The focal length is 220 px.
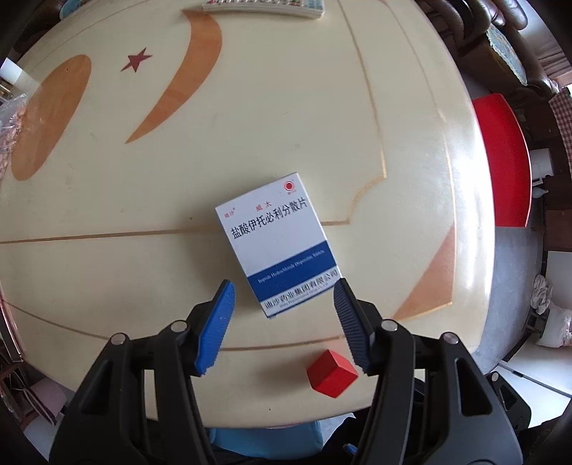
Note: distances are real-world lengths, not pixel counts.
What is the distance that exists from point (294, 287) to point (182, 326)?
8.5 centimetres

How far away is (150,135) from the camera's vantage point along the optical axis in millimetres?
149

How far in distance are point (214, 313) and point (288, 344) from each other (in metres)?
0.103

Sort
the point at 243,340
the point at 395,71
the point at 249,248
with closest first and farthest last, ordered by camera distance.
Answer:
the point at 249,248 → the point at 243,340 → the point at 395,71

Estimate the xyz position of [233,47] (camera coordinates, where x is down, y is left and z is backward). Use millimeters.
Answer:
(-182, 52, -157)

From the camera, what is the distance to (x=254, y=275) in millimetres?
142

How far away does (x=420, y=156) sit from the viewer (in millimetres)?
186

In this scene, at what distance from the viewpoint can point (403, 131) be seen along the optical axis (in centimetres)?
18.3

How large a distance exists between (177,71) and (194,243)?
0.543 ft

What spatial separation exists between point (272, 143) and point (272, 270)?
98 millimetres

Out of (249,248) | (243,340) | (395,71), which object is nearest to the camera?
(249,248)

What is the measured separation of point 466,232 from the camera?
0.199 m

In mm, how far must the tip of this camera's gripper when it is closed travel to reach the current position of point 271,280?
16

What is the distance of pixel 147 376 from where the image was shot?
0.486ft

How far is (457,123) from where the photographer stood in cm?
19.8

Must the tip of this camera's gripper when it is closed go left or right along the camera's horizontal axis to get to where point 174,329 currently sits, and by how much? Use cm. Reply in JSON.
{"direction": "left", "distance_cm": 4.4}

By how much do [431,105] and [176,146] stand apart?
11.01 inches

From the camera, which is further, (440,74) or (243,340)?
(440,74)

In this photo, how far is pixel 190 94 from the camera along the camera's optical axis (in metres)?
0.153

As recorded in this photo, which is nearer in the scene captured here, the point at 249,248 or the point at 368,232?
the point at 249,248

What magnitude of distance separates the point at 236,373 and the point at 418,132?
29.6 centimetres

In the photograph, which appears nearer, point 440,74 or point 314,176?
point 314,176

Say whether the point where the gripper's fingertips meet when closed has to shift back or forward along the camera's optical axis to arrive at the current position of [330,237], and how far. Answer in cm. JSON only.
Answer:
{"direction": "forward", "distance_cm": 4.2}

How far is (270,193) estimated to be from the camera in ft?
0.470

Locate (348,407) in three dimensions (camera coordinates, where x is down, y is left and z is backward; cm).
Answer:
(19.9, -6.9, -18.0)

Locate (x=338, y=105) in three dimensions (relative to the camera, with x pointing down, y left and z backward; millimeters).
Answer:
(-113, -47, -172)

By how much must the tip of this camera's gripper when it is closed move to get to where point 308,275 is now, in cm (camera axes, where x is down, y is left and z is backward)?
(-0.4, -1.6, -1.7)
